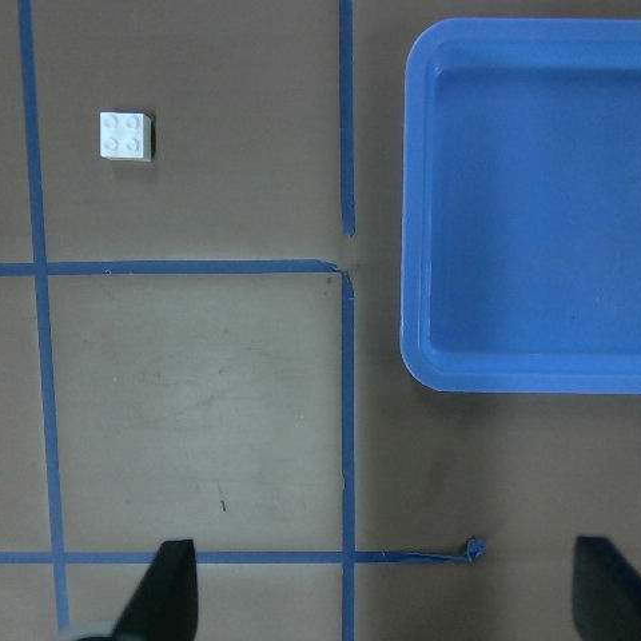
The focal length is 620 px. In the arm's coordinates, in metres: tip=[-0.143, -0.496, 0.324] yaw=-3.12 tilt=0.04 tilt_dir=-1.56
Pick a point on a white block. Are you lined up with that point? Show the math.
White block: pixel (124, 132)
Spot straight below the gripper: (359, 362)
Gap right in the picture ≈ -0.169 m
Gap up in the picture ≈ 0.178 m
Picture right, in the arm's axes = (cos(yaw), sin(yaw)) = (cos(-3.12), sin(-3.12)) = (-1.000, -0.022)
Picture up, in the arm's axes = (-sin(yaw), cos(yaw)) = (0.022, -1.000)
Move = gap right × picture right + gap up × picture up = -0.169 × (-1.000, -0.022) + 0.178 × (0.022, -1.000) = (0.173, -0.174) m
Goal = tip + move = (-0.143, -0.496) + (0.173, -0.174) = (0.030, -0.670) m
Distance to move = √(0.173² + (-0.174)²) = 0.245 m
Lined up (within 0.02 m)? 0.245 ≥ 0.02, so no
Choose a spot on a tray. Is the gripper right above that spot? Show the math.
Tray: pixel (584, 233)
Spot straight below the gripper: (359, 362)
Gap right in the picture ≈ 0.174 m
Gap up in the picture ≈ 0.097 m
Picture right, in the arm's axes = (cos(yaw), sin(yaw)) = (cos(-3.12), sin(-3.12)) = (-1.000, -0.022)
Picture up, in the arm's axes = (-sin(yaw), cos(yaw)) = (0.022, -1.000)
Move = gap right × picture right + gap up × picture up = 0.174 × (-1.000, -0.022) + 0.097 × (0.022, -1.000) = (-0.172, -0.101) m
Goal = tip + move = (-0.143, -0.496) + (-0.172, -0.101) = (-0.315, -0.597) m
Distance to move = √((-0.172)² + (-0.101)²) = 0.199 m
Lined up (within 0.02 m)? 0.199 ≥ 0.02, so no
